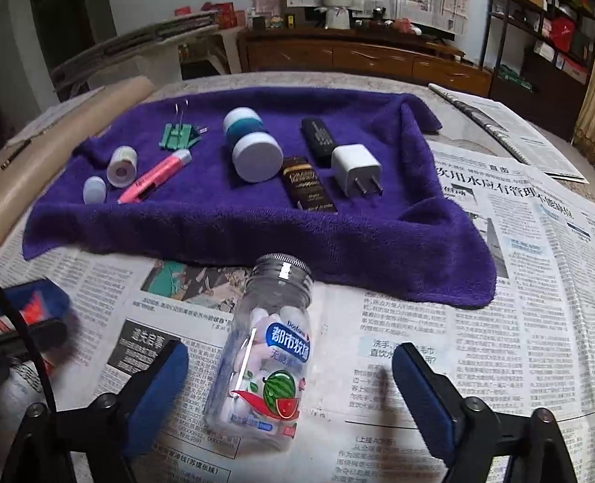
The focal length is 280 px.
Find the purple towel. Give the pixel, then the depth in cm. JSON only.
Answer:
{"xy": [239, 227], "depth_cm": 14.1}

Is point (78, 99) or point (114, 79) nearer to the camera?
point (78, 99)

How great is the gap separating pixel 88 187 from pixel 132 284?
0.399ft

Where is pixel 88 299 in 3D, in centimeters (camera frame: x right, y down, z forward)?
(-14.3, 3.6, 14.8)

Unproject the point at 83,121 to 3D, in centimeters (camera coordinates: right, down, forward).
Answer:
(-34.7, -21.1, 32.9)

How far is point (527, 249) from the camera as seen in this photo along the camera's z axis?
0.166 meters

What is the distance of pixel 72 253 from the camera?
178 mm

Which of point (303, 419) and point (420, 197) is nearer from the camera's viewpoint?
point (303, 419)

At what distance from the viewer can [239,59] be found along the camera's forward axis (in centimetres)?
174.6

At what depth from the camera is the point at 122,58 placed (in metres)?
0.952

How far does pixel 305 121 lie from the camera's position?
0.257 meters

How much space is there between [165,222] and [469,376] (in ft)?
0.616

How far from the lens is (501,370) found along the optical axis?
111 mm

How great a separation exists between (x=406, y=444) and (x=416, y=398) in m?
0.039

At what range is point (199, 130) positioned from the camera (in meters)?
0.281

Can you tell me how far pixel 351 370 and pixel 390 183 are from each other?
0.144 metres

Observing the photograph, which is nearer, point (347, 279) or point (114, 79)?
point (347, 279)

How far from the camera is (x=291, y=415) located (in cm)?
8.6

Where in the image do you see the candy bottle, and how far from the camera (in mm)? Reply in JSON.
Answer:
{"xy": [265, 354], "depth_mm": 91}
